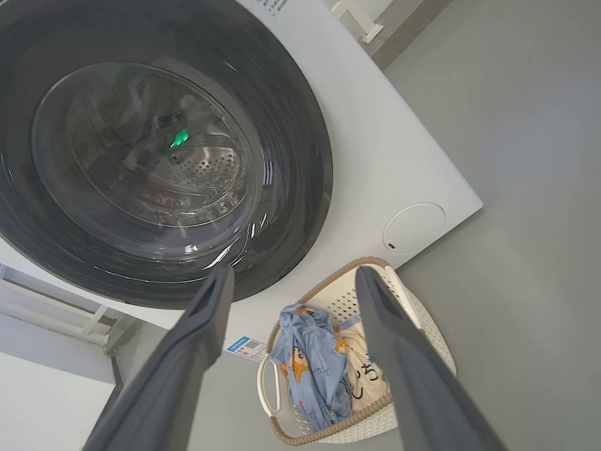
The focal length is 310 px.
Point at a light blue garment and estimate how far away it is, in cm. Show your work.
Position in the image: (319, 386)
Edges: (288, 377), (344, 348)
Span in pixels = sqrt((344 - 288)**2 + (377 - 348)**2) = 63 px
True span ~ 9.9 cm
Depth = focal length * true span / span in pixels = 310 * 9.9 / 63 = 48.7 cm
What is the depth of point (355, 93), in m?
0.37
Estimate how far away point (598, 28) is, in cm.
50.7
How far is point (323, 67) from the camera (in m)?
0.35
